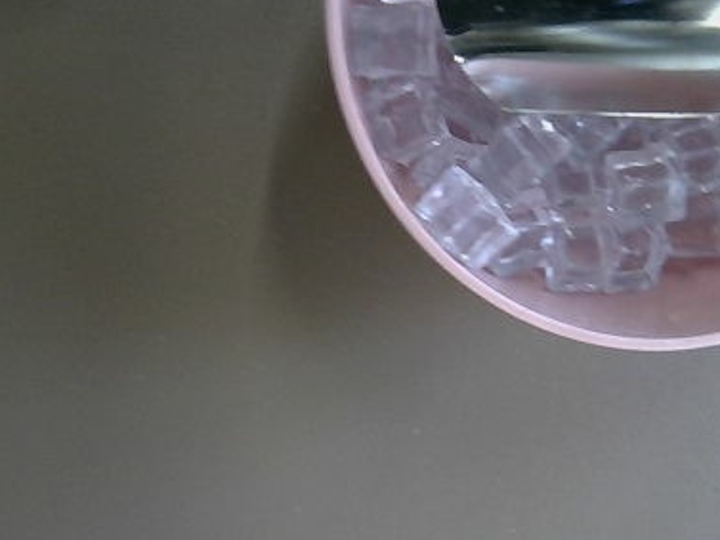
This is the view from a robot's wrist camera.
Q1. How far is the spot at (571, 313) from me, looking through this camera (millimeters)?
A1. about 285 mm

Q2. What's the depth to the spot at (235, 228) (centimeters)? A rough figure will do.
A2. about 34 cm

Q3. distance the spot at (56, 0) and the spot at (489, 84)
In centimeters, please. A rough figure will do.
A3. about 16 cm

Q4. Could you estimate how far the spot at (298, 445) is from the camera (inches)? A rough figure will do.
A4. about 13 in

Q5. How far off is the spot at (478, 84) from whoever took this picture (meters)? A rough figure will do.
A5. about 0.29 m

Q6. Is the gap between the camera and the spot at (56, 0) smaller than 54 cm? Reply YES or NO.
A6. YES

